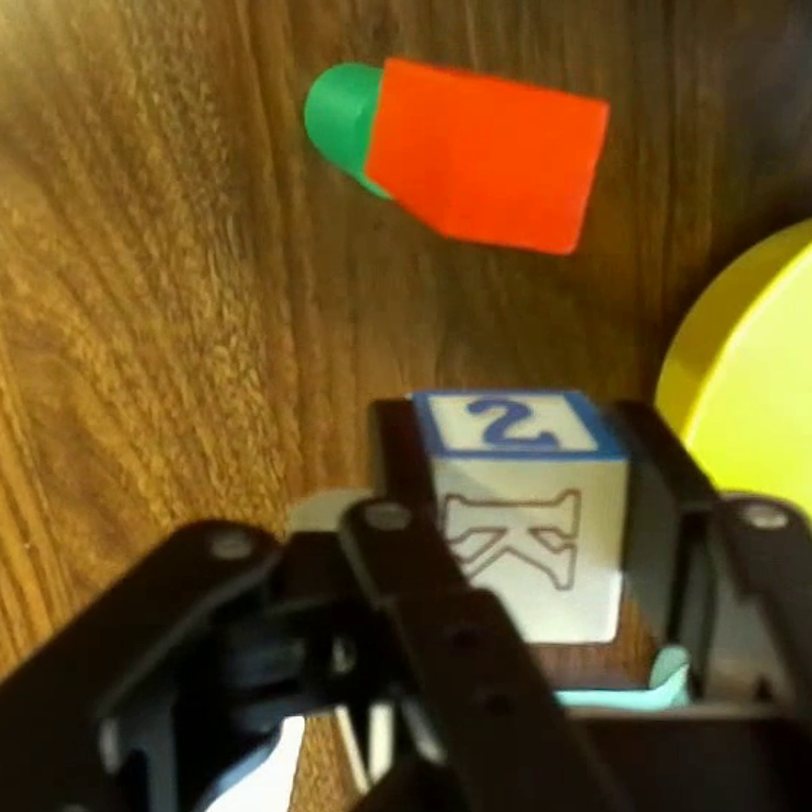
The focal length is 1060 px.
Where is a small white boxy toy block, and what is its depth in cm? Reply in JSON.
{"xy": [534, 554], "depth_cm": 15.5}
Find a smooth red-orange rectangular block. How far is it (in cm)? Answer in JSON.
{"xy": [490, 155], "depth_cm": 20.2}
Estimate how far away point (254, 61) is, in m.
0.303
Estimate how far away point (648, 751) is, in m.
0.092
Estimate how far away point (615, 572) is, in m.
0.157
